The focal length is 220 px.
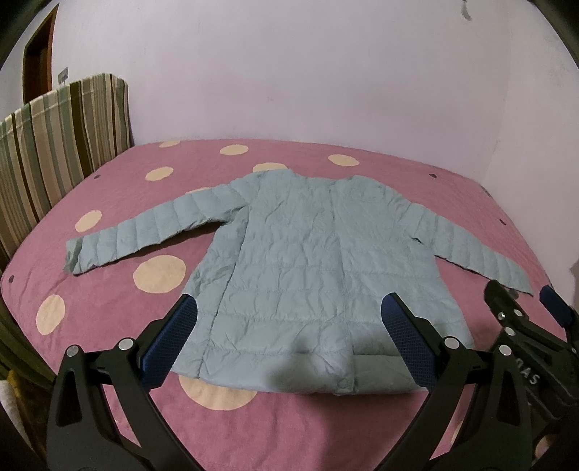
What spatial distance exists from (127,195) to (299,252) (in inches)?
21.97

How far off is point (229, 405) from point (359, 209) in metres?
0.456

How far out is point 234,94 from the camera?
764mm

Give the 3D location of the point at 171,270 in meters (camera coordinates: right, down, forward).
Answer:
(-0.209, 0.063, 0.352)

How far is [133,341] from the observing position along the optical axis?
6.1 cm

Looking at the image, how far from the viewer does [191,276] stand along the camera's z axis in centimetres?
32.2

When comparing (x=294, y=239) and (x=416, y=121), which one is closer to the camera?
(x=294, y=239)

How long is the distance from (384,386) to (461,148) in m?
1.010

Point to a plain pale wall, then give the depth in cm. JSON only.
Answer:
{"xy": [289, 72], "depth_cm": 68.5}

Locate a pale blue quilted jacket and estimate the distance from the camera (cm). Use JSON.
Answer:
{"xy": [289, 261], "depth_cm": 35.9}

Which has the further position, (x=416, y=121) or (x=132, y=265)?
(x=416, y=121)

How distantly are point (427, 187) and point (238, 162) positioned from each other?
650 mm

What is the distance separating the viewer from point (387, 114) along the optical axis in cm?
72.6

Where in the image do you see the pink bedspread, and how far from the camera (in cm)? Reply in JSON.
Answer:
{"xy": [108, 308], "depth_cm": 26.9}

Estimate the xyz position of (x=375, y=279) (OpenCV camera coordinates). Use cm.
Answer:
(14.1, 7.4, 33.9)

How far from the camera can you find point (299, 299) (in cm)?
30.5

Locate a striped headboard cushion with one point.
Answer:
(54, 152)

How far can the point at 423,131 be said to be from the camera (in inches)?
28.75

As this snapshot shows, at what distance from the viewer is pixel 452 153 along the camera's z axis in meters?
0.749

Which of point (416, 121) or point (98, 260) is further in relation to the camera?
point (416, 121)

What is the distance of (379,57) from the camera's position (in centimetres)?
58.4
